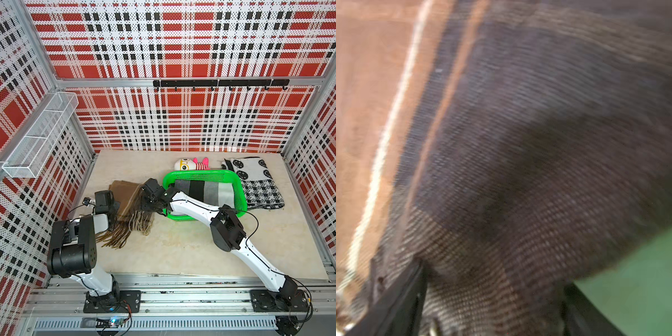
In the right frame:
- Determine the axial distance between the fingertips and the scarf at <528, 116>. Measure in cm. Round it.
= 1
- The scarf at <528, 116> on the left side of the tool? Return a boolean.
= false
